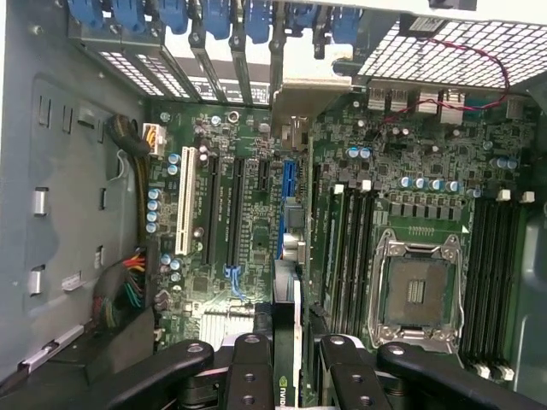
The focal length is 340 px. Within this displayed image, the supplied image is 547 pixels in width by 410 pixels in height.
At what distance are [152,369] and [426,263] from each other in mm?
254

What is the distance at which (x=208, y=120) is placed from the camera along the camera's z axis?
0.909 feet

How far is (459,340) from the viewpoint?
287 mm

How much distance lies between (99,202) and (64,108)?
0.216 feet

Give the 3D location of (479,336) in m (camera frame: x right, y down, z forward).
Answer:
(0.177, 0.109, 0.285)

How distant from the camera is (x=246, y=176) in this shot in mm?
279

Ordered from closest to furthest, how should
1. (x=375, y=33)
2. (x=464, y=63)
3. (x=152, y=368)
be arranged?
1. (x=152, y=368)
2. (x=375, y=33)
3. (x=464, y=63)

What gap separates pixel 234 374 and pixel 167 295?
8.37 inches

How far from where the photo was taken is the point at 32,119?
5.85 inches

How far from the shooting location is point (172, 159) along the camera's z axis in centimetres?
27.1

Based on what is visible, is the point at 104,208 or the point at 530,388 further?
the point at 530,388

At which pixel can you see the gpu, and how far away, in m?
[287, 337], 0.130 m

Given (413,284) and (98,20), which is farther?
(413,284)

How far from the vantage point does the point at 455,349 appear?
0.932 ft

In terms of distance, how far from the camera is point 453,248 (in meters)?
0.280

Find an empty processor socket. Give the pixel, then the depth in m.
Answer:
(419, 289), 0.285 m

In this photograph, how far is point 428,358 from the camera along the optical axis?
9.4 centimetres

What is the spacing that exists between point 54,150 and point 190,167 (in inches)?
4.26

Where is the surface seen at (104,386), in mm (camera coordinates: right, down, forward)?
(-40, 42, 79)
